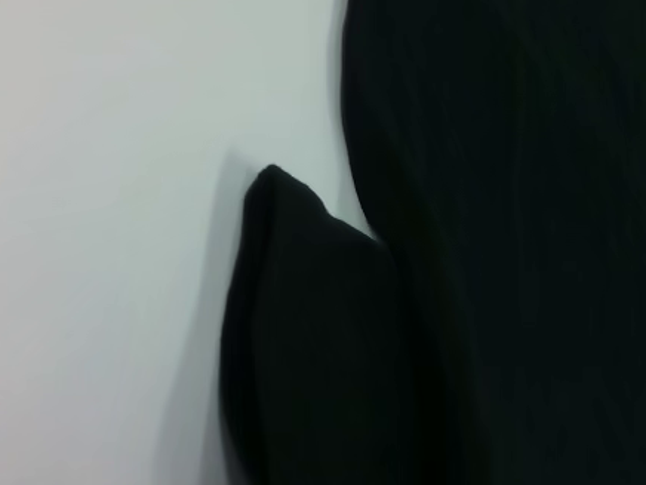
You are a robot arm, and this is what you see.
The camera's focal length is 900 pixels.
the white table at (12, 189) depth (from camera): 17.8 centimeters
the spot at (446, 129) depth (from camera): 33.5 centimeters
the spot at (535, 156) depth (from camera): 38.9 centimeters
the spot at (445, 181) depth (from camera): 31.9 centimeters
